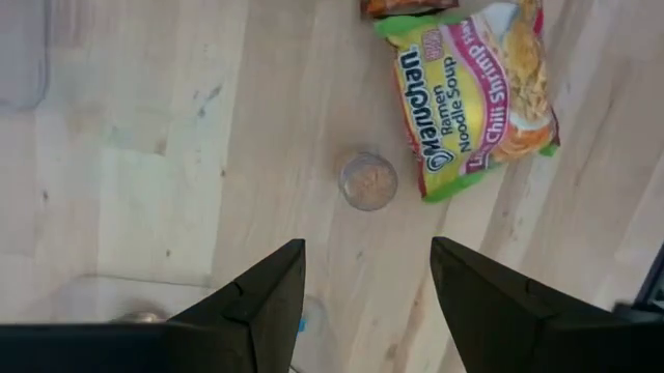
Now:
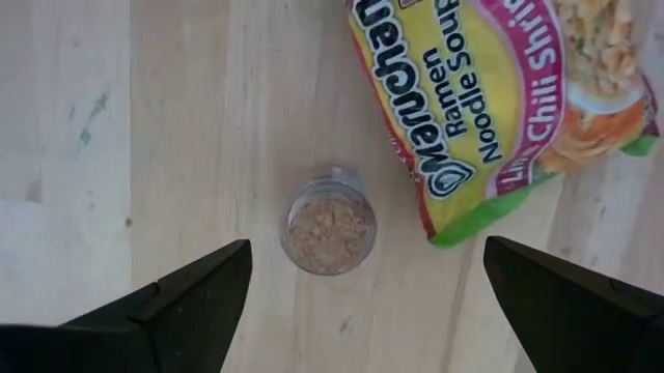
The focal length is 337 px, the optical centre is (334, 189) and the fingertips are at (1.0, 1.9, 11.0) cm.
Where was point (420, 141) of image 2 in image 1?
[425, 136]
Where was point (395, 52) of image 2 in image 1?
[419, 84]
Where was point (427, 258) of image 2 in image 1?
[418, 212]
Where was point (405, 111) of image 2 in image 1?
[418, 118]
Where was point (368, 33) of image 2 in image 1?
[405, 72]
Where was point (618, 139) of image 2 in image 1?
[537, 145]
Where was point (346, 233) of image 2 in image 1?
[382, 186]
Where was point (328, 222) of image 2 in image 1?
[373, 178]
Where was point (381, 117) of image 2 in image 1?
[403, 120]
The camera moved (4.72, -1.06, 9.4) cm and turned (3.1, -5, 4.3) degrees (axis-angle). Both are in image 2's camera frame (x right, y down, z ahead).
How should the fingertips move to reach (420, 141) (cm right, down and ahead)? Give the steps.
In image 1: (425, 136)
Lens distortion: small
With the camera's turn undone = (425, 136) rotated by (-3.1, 5, -4.3) degrees = (453, 145)
Disparity in x = 453 - 420 = 33 px
Pixels from centre = 453 - 334 = 119 px
Depth = (focal length · move right - pixels from centre · move ahead) / disparity = (337 · 4.72 - 119 · 9.4) / 33 = (1590.64 - 1118.6) / 33 = 472.04 / 33 = 14.3 cm
Right of the camera = (x - centre x) · depth / focal length = (420 - 334) · 14.3 / 337 = 3.6 cm
Down from the camera = (y - centre y) · depth / focal length = (141 - 189) · 14.3 / 337 = -2.0 cm
Offset = (right, down, depth) - fingertips = (3.6, -2.0, 14.3) - (1.0, 1.9, 11.0) = (2.6, -3.9, 3.3) cm
Would closing now pinch that exact spot? no
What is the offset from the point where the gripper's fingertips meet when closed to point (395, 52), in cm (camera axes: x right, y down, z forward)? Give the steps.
In image 1: (419, 84)
Lens distortion: small
With the camera's turn undone = (419, 84) rotated by (-3.1, 5, -4.3) degrees = (442, 94)
Disparity in x = 442 - 395 = 47 px
Pixels from centre = 442 - 334 = 108 px
Depth = (focal length · move right - pixels from centre · move ahead) / disparity = (337 · 4.72 - 108 · 9.4) / 47 = (1590.64 - 1015.2) / 47 = 575.44 / 47 = 12.2 cm
Right of the camera = (x - centre x) · depth / focal length = (395 - 334) · 12.2 / 337 = 2.2 cm
Down from the camera = (y - centre y) · depth / focal length = (52 - 189) · 12.2 / 337 = -5.0 cm
Offset = (right, down, depth) - fingertips = (2.2, -5.0, 12.2) - (1.0, 1.9, 11.0) = (1.2, -6.9, 1.2) cm
Would closing now pinch that exact spot? no
